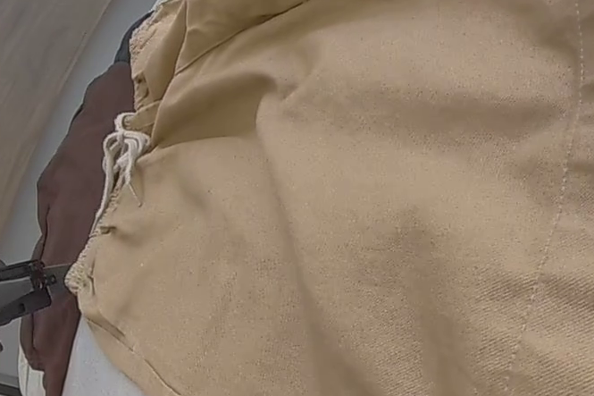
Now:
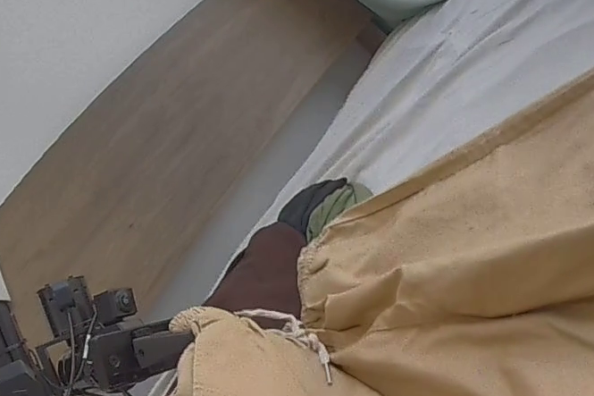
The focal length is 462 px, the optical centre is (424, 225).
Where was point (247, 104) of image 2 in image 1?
out of view
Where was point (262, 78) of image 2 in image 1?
out of view
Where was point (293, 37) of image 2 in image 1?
out of view
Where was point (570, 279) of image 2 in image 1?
out of view
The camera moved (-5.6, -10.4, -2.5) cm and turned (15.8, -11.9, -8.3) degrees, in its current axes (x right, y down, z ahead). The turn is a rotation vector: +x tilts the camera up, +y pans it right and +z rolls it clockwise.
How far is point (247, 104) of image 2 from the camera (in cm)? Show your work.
In image 1: out of view, so can't triangulate
Depth ≈ 114.4 cm
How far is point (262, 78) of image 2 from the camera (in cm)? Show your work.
In image 1: out of view, so can't triangulate
Depth ≈ 118.3 cm
